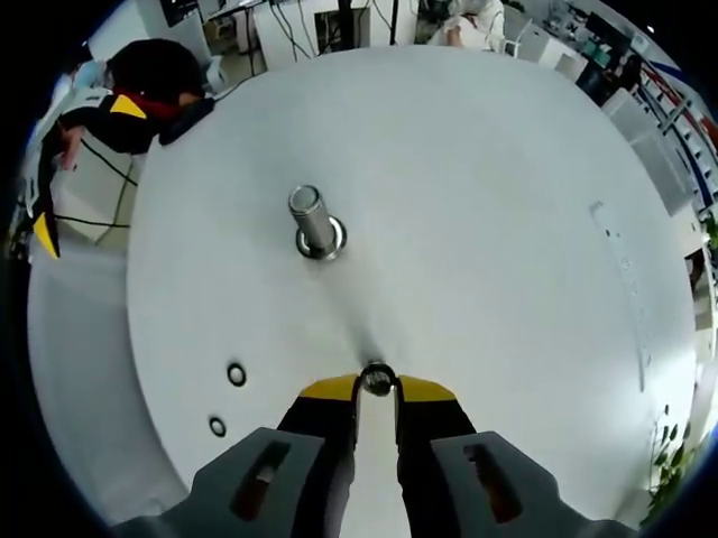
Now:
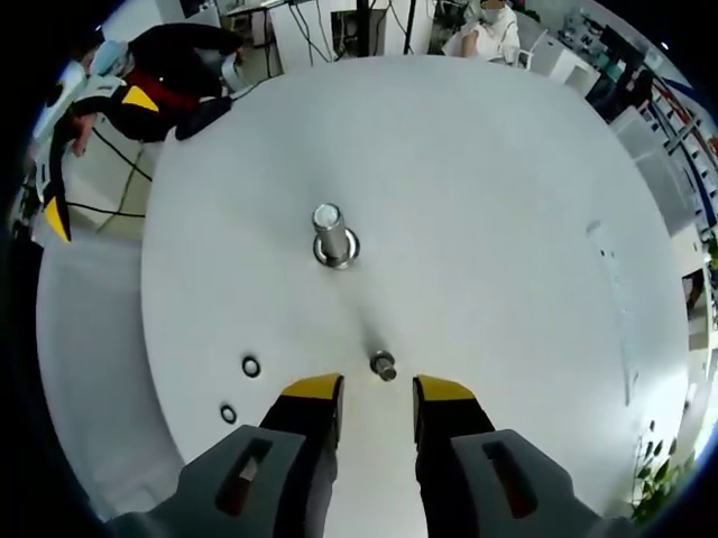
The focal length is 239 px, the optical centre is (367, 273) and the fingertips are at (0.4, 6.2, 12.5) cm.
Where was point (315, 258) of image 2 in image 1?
[299, 252]
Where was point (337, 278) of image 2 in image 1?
[322, 271]
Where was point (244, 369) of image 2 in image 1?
[230, 378]
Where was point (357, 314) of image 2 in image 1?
[346, 311]
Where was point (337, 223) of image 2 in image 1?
[315, 206]
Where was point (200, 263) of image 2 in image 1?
[183, 268]
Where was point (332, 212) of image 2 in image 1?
[310, 194]
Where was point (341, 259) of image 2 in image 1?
[327, 250]
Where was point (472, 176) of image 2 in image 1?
[463, 162]
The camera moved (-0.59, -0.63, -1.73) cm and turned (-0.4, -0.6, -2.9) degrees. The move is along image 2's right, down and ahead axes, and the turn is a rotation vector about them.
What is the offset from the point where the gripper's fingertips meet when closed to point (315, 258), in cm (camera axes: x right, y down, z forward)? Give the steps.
Match in image 1: (299, 252)
Lens distortion: too large to triangulate
Depth by eye: about 19.3 cm
Right of the camera = (x - centre x) * depth / focal length = (315 - 367) * 19.3 / 239 = -4.2 cm
Down from the camera = (y - centre y) * depth / focal length = (258 - 273) * 19.3 / 239 = -1.2 cm
From the fingertips = (right, down, depth) - fingertips = (-4.2, -1.2, 19.3) - (0.4, 6.2, 12.5) = (-4.6, -7.4, 6.8) cm
Between the fingers? no
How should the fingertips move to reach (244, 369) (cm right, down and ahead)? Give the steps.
Match in image 1: (230, 378)
Lens distortion: too large to triangulate
Depth by eye: about 17.4 cm
Right of the camera: about -10.6 cm
Down from the camera: about 8.3 cm
From the fingertips = (right, down, depth) - fingertips = (-10.6, 8.3, 17.4) - (0.4, 6.2, 12.5) = (-11.0, 2.1, 4.9) cm
Between the fingers? no
